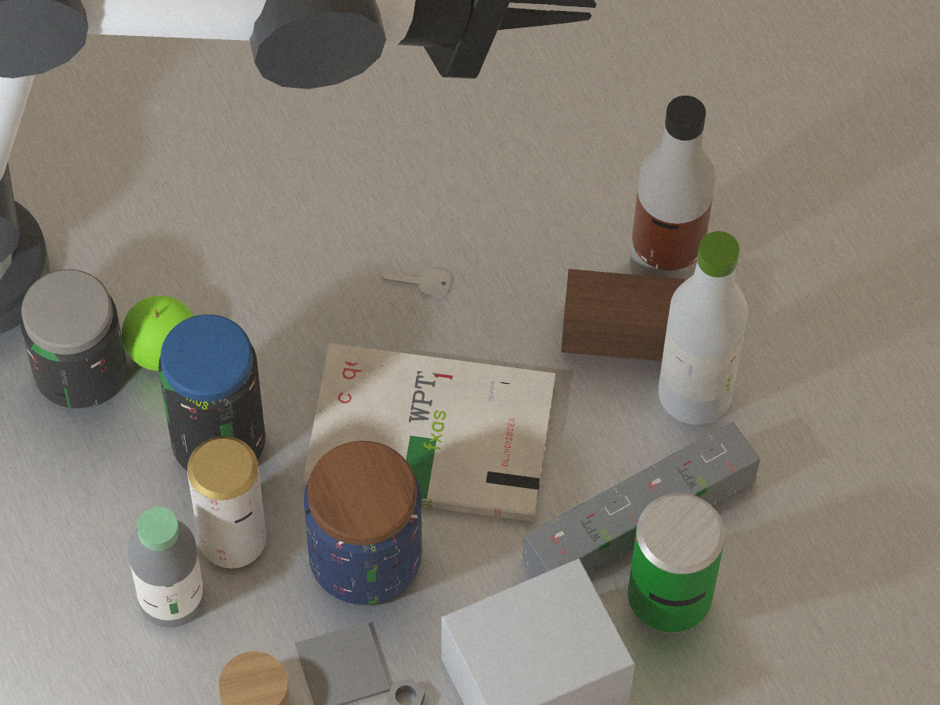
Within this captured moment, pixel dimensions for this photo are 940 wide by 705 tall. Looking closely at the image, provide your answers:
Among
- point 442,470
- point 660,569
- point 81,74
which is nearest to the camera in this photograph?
point 660,569

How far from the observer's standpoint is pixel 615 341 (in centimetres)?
242.5

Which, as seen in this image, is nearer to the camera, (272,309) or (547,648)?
(547,648)

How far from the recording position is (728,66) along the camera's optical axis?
2.581 meters

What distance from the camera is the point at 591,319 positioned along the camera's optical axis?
239.8 centimetres

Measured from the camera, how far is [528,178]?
2526 millimetres

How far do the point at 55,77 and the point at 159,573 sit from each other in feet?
1.732

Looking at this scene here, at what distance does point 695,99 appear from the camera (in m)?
2.291

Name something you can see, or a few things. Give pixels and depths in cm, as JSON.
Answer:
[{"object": "book", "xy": [441, 424], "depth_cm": 240.2}, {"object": "jar", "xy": [363, 522], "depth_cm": 224.0}]

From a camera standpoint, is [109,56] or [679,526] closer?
[679,526]

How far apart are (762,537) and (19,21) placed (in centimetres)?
71.9

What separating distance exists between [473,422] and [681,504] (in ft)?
0.737

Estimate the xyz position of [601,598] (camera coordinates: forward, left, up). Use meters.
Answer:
(2.347, -0.102, -0.192)

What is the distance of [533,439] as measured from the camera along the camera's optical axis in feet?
7.863

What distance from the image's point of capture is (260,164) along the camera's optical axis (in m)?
2.530

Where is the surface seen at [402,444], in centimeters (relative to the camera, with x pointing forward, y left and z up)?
(239.3, 5.4, -7.3)

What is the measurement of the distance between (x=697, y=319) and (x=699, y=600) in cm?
21.3

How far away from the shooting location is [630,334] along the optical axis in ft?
7.908
